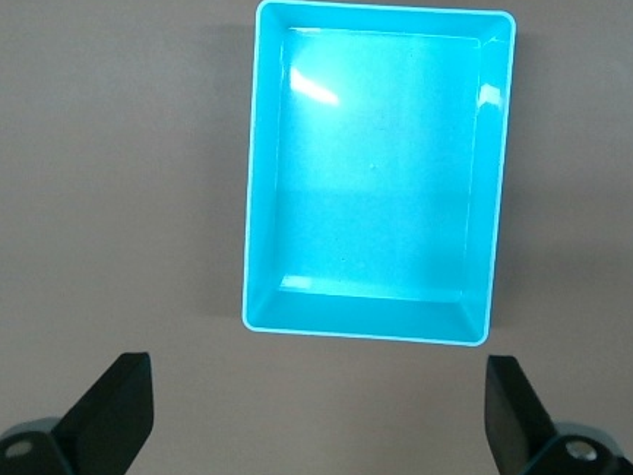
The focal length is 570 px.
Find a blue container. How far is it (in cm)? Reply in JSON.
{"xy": [379, 168], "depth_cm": 63.5}
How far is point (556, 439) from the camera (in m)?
0.112
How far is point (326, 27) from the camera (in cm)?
60.9
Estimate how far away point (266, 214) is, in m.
0.605
